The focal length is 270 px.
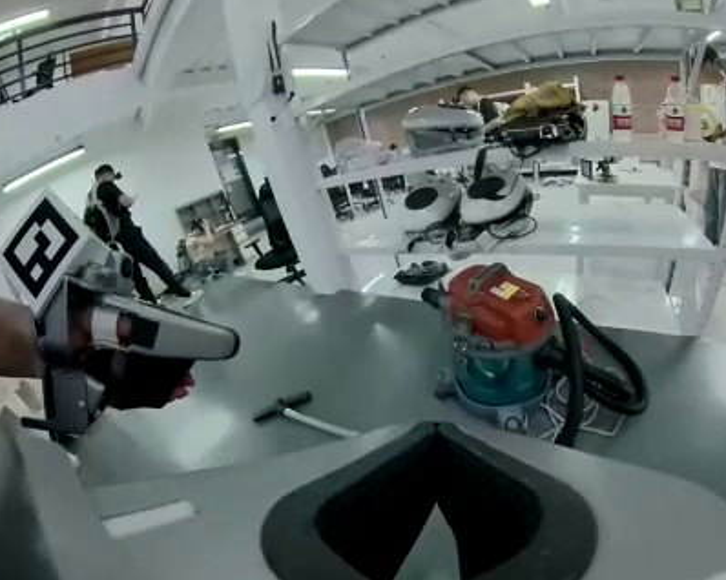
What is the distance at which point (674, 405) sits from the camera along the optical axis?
47.3cm

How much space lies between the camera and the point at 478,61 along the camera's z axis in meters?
1.00

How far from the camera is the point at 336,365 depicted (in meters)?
1.30

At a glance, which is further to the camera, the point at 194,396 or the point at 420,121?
the point at 194,396

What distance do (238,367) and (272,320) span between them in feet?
1.54

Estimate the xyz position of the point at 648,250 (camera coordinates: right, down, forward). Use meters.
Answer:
(1.026, -0.147, 0.655)

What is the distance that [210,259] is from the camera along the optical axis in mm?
3823

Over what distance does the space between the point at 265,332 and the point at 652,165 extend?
9.744ft

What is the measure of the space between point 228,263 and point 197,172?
1.72m

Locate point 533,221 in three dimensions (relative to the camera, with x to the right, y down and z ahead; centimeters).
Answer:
(74.1, -31.0, 103.5)

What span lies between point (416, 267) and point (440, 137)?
1013mm

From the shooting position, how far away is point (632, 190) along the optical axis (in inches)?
39.11

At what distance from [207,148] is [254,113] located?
11.725 feet

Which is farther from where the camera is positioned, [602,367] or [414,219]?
[414,219]

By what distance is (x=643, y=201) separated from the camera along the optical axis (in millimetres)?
976

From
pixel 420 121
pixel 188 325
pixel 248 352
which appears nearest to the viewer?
pixel 188 325

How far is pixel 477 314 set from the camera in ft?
2.12

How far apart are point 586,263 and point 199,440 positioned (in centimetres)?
240.3

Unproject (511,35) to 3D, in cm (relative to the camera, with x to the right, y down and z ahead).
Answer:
(43.8, -87.0, 62.6)

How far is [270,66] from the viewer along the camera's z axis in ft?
4.43

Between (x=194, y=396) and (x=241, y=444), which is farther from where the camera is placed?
(x=194, y=396)

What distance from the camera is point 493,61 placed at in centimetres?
105.9

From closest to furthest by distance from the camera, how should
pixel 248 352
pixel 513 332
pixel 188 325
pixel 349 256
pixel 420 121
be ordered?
pixel 188 325, pixel 513 332, pixel 420 121, pixel 248 352, pixel 349 256
